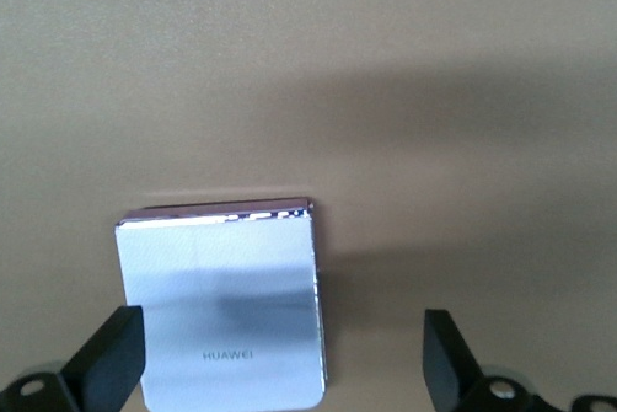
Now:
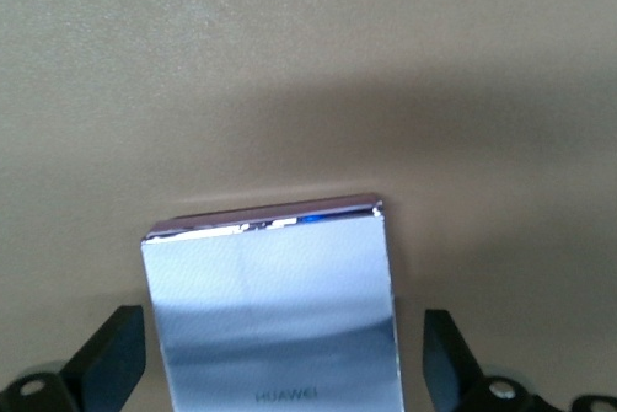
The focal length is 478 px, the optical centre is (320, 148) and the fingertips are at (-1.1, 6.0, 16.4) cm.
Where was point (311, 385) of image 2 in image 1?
[248, 347]
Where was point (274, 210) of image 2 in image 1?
[226, 207]
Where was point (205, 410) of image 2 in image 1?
[162, 363]
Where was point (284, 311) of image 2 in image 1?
[228, 289]
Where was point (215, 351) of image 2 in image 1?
[171, 317]
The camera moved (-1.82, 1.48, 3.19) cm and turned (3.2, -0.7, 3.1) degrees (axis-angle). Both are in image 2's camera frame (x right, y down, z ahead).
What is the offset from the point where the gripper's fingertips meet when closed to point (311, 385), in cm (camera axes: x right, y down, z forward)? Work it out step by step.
Match in image 1: (248, 347)
Lens distortion: small
With the camera's turn undone = (248, 347) rotated by (-3.2, 0.7, -3.1) degrees = (264, 382)
Disparity in x = 264 - 311 = -47 px
Pixels from centre = 264 - 320 = -56 px
Depth = (focal length · move right - pixels from centre · move ahead) / disparity = (478 · (-1.82) - (-56) · 3.19) / (-47) = (-869.96 - (-178.64)) / (-47) = -691.32 / (-47) = 14.7 cm
Right of the camera = (x - centre x) · depth / focal length = (311 - 320) · 14.7 / 478 = -0.3 cm
Down from the camera = (y - centre y) · depth / focal length = (385 - 148) · 14.7 / 478 = 7.3 cm
From the fingertips = (right, down, depth) - fingertips = (-0.3, 7.3, 14.7) - (-1.1, 6.0, 16.4) = (0.8, 1.3, -1.7) cm
Would closing now pinch that exact spot? maybe
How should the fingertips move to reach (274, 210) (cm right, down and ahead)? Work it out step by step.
Match in image 1: (226, 207)
Lens distortion: small
With the camera's turn undone = (226, 207) rotated by (-3.2, 0.7, -3.1) degrees = (235, 239)
Disparity in x = 235 - 274 = -39 px
Pixels from centre = 235 - 320 = -85 px
Depth = (focal length · move right - pixels from centre · move ahead) / disparity = (478 · (-1.82) - (-85) · 3.19) / (-39) = (-869.96 - (-271.15)) / (-39) = -598.81 / (-39) = 15.4 cm
Right of the camera = (x - centre x) · depth / focal length = (274 - 320) · 15.4 / 478 = -1.5 cm
Down from the camera = (y - centre y) · depth / focal length = (210 - 148) · 15.4 / 478 = 2.0 cm
From the fingertips = (right, down, depth) - fingertips = (-1.5, 2.0, 15.4) - (-1.1, 6.0, 16.4) = (-0.4, -4.0, -1.0) cm
Would closing now pinch that exact spot? no
